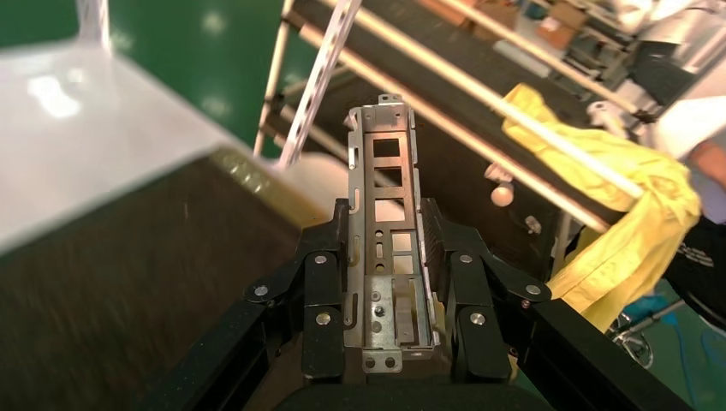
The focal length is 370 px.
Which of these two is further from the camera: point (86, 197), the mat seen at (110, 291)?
point (86, 197)
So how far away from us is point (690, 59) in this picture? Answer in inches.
65.8 inches
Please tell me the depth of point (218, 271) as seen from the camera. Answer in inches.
14.7 inches
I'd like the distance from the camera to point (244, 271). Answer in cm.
38.3 centimetres
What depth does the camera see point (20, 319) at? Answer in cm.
28.6 centimetres
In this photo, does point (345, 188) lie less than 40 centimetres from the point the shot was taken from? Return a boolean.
false
